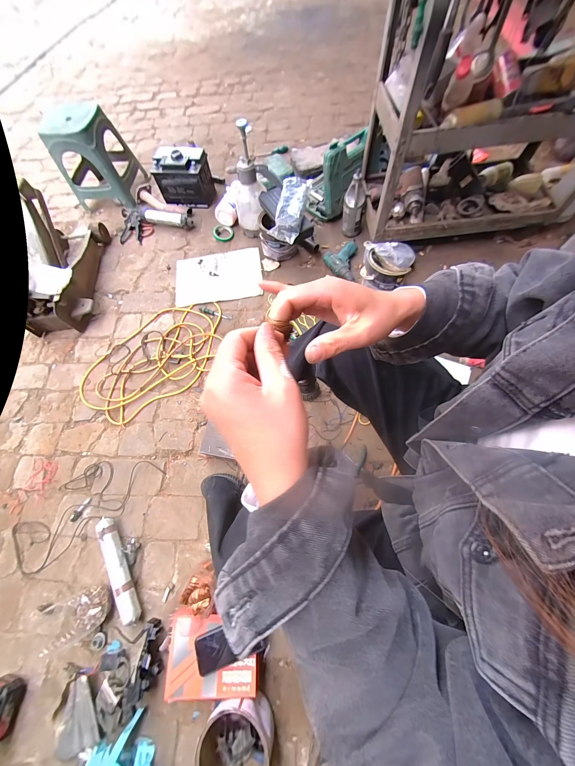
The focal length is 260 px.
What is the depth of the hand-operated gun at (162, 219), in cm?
119.8
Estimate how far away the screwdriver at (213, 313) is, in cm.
106.7
